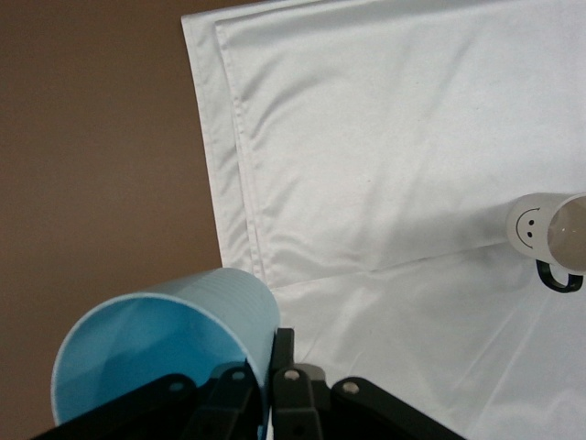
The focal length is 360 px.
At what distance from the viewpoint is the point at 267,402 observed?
0.403 feet

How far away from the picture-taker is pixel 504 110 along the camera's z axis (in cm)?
46.7

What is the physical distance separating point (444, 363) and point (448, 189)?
0.25m

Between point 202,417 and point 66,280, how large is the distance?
0.52m

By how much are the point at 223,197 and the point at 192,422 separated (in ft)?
1.36

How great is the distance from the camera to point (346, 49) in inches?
18.06

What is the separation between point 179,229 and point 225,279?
35.0cm

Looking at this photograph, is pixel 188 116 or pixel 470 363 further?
pixel 470 363

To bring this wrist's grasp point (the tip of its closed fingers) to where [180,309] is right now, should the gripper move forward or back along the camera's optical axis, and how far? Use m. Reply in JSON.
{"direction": "forward", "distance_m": 0.038}

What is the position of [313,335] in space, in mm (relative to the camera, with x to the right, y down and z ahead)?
(25, 160, 508)

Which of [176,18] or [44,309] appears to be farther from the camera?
[44,309]

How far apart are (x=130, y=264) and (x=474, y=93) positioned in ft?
1.72

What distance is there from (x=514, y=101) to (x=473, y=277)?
0.794ft

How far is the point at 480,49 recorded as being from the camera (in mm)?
457

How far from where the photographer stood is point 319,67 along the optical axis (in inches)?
18.19

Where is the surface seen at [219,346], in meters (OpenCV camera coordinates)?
(-0.044, 0.071, 0.205)

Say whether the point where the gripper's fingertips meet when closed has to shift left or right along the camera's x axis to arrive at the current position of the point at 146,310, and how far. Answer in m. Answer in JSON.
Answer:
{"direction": "left", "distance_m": 0.066}

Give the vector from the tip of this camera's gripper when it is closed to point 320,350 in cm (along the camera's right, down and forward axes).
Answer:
(4.6, 12.0, 34.6)

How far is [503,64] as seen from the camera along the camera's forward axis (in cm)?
45.9

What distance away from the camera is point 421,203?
1.586 feet

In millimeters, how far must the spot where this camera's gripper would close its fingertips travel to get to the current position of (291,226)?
330

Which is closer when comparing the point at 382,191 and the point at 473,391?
the point at 382,191

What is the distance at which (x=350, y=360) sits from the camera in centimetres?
51.2

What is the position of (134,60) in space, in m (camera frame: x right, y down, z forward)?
(-0.214, -0.216, 0.466)

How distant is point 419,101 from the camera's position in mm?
466
